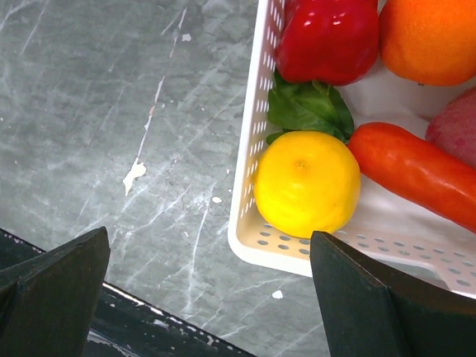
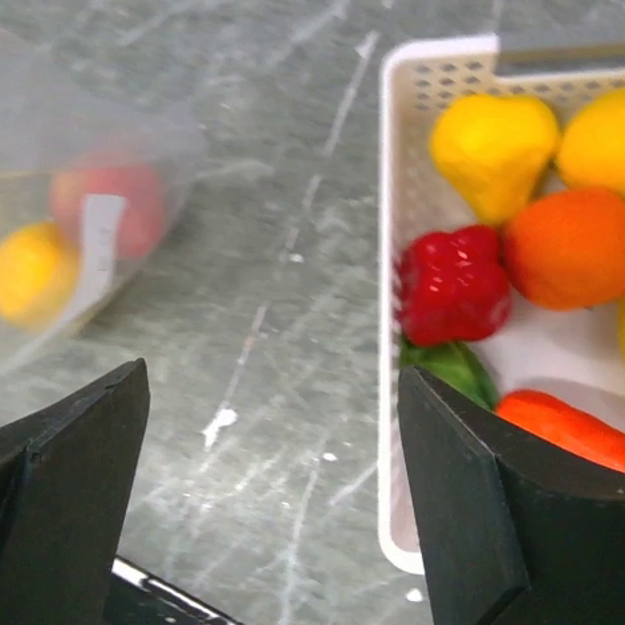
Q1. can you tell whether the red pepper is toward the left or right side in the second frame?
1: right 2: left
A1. 1

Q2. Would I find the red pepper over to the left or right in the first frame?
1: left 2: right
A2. 2

